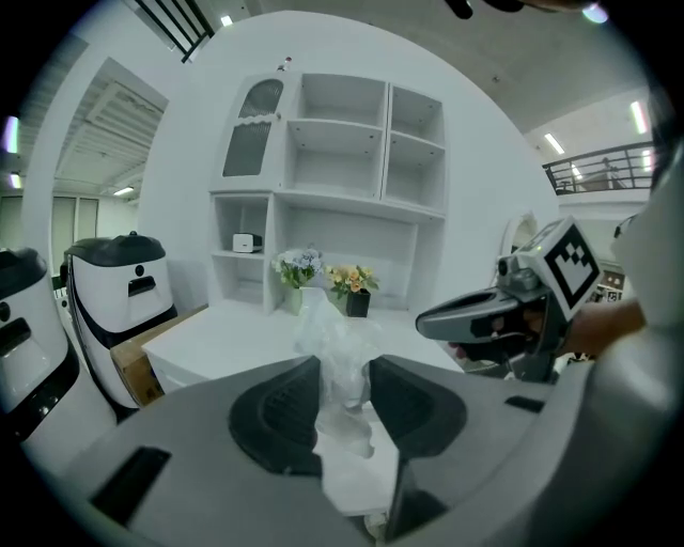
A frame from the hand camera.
Q: white shelves visible?
A: yes
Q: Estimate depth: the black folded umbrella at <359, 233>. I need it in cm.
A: not in this picture
